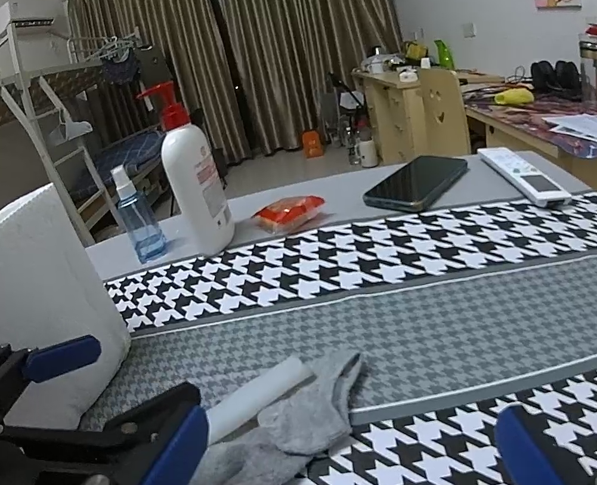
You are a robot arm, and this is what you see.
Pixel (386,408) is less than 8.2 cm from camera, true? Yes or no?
No.
